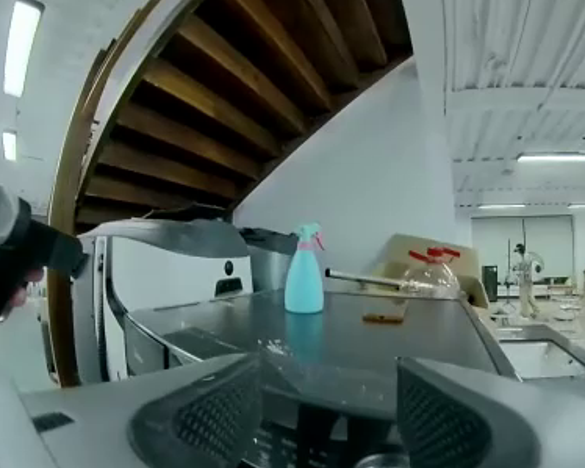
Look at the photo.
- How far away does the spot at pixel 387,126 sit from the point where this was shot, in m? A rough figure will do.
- around 1.6 m
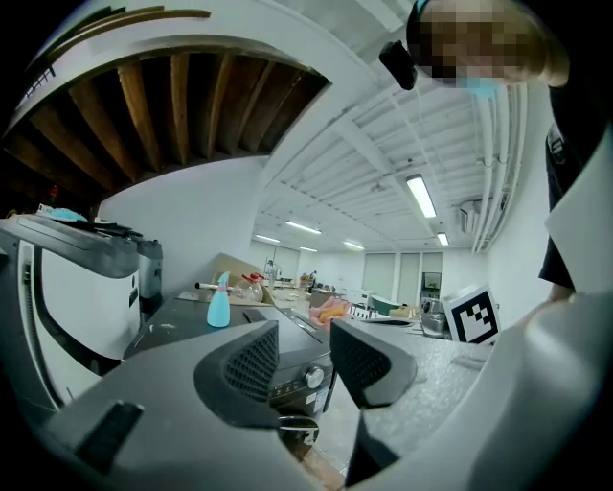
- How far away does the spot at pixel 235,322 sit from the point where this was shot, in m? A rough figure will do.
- around 0.5 m
